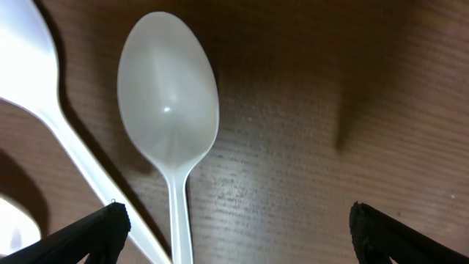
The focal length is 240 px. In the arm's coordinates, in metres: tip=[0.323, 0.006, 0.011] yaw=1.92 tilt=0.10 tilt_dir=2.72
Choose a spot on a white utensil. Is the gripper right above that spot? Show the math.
White utensil: pixel (28, 54)
Going straight down, the gripper lands at: (233, 181)
Gap right in the picture ≈ -0.076 m
Gap up in the picture ≈ 0.060 m
Picture right, in the arm's axes = (cos(yaw), sin(yaw)) = (cos(1.92), sin(1.92)) = (-0.342, 0.940)
Picture up, in the arm's axes = (-sin(yaw), cos(yaw)) = (-0.940, -0.342)
Move = gap right × picture right + gap up × picture up = -0.076 × (-0.342, 0.940) + 0.060 × (-0.940, -0.342) = (-0.030, -0.092) m
Goal = tip + move = (0.323, 0.006) + (-0.030, -0.092) = (0.293, -0.086) m
Length of the move = √((-0.030)² + (-0.092)²) = 0.097 m
Lined up (within 0.02 m)? 0.097 ≥ 0.02, so no
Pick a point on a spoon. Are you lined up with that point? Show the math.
Spoon: pixel (166, 85)
Going straight down, the gripper lands at: (233, 181)
Gap right in the picture ≈ -0.027 m
Gap up in the picture ≈ 0.048 m
Picture right, in the arm's axes = (cos(yaw), sin(yaw)) = (cos(1.92), sin(1.92)) = (-0.342, 0.940)
Picture up, in the arm's axes = (-sin(yaw), cos(yaw)) = (-0.940, -0.342)
Move = gap right × picture right + gap up × picture up = -0.027 × (-0.342, 0.940) + 0.048 × (-0.940, -0.342) = (-0.036, -0.042) m
Goal = tip + move = (0.323, 0.006) + (-0.036, -0.042) = (0.287, -0.036) m
Length of the move = √((-0.036)² + (-0.042)²) = 0.055 m
Lined up (within 0.02 m)? 0.055 ≥ 0.02, so no
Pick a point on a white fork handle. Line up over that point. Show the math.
White fork handle: pixel (108, 191)
Going straight down, the gripper lands at: (233, 181)
Gap right in the picture ≈ -0.061 m
Gap up in the picture ≈ -0.003 m
Picture right, in the arm's axes = (cos(yaw), sin(yaw)) = (cos(1.92), sin(1.92)) = (-0.342, 0.940)
Picture up, in the arm's axes = (-sin(yaw), cos(yaw)) = (-0.940, -0.342)
Move = gap right × picture right + gap up × picture up = -0.061 × (-0.342, 0.940) + (-0.003) × (-0.940, -0.342) = (0.024, -0.056) m
Goal = tip + move = (0.323, 0.006) + (0.024, -0.056) = (0.347, -0.050) m
Length of the move = √(0.024² + (-0.056)²) = 0.061 m
Lined up before the move (within 0.02 m)? 0.061 ≥ 0.02, so no
